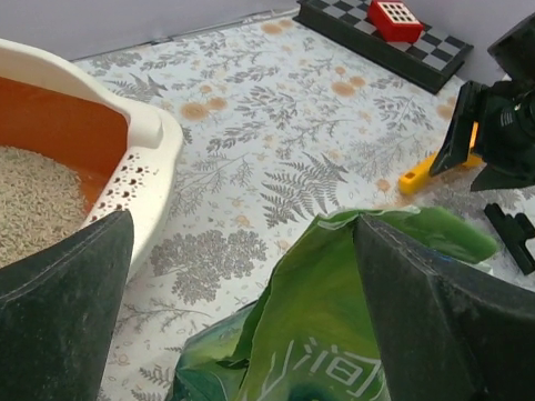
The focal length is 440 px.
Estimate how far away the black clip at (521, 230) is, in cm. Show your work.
True size ≈ 3.8 cm
Edges: (504, 242), (531, 224)
Size in pixels = √((531 - 504)² + (242 - 224)²) = 32 px
Depth = focal length · true size / size in pixels = 440 · 3.8 / 32 = 52.2 cm
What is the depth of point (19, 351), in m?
0.077
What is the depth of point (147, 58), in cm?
71.9
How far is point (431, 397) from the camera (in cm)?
8.8
